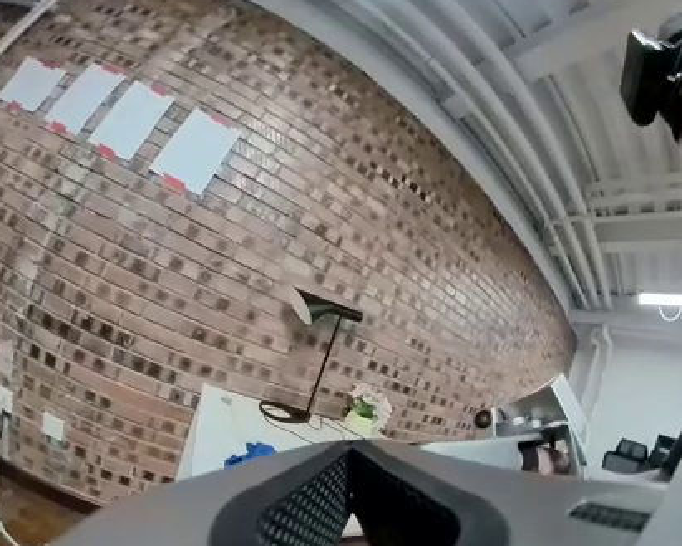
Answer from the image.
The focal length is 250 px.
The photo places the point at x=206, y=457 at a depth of 39 centimetres.
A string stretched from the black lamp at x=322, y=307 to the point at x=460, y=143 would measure 137 centimetres.
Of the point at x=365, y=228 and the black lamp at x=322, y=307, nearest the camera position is the black lamp at x=322, y=307.
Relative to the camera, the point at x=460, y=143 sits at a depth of 144 centimetres.
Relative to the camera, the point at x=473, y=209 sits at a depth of 147 centimetres.
